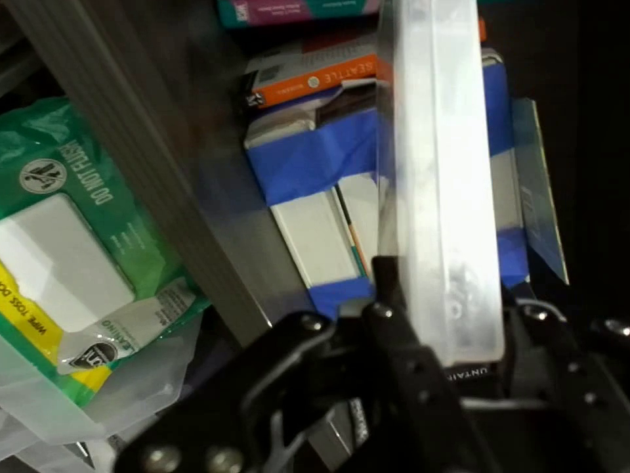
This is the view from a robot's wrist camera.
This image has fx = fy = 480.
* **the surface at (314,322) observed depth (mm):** 118
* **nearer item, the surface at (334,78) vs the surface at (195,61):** surface at (195,61)
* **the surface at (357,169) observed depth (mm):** 342
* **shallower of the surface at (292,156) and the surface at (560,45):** surface at (292,156)
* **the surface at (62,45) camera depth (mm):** 193
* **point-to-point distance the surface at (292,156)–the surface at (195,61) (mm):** 85
